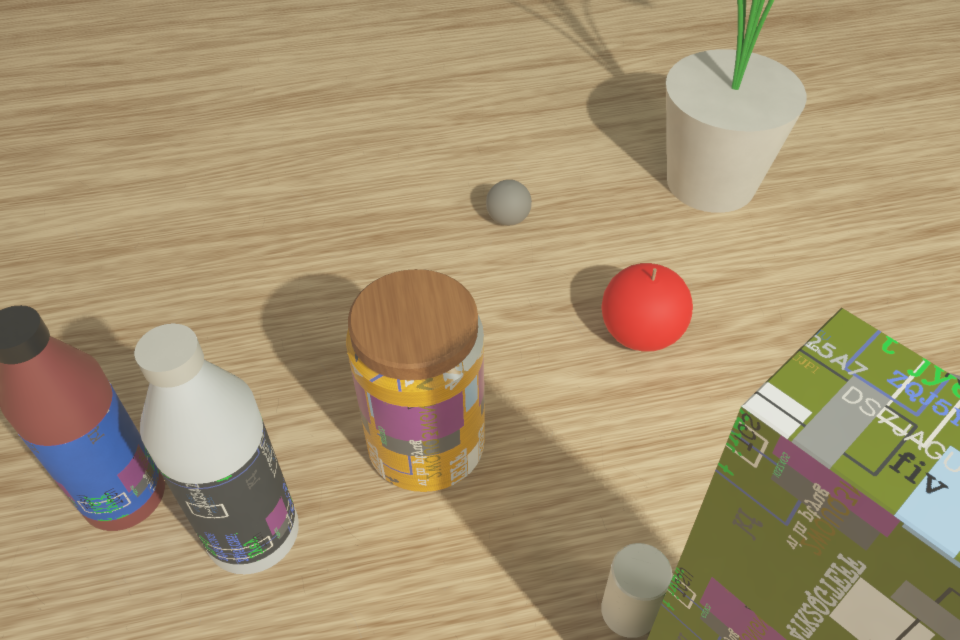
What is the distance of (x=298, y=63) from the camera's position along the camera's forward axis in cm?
91.7

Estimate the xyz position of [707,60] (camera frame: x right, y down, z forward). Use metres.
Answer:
(0.195, -0.223, 0.736)

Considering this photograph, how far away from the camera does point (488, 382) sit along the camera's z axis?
0.647 meters

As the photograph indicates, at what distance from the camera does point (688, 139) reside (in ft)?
2.321

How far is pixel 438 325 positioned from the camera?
0.497 metres

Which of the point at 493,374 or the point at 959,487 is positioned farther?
the point at 493,374

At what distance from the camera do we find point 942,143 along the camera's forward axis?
822mm

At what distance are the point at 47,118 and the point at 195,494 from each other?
56.3 centimetres

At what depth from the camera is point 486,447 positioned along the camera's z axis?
61.0 centimetres

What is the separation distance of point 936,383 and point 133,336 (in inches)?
23.10

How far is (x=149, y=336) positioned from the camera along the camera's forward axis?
423 millimetres

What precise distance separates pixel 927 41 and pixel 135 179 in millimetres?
838

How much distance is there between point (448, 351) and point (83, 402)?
207 millimetres

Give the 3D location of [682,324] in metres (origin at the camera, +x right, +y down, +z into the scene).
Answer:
(0.149, 0.003, 0.630)

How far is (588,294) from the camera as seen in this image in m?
0.702

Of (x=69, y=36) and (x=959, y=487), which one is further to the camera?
(x=69, y=36)

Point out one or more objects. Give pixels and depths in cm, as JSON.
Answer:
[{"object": "jar", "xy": [419, 377], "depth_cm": 48.6}, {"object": "cylinder", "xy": [635, 589], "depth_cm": 48.1}]

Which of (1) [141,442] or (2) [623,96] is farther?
(2) [623,96]
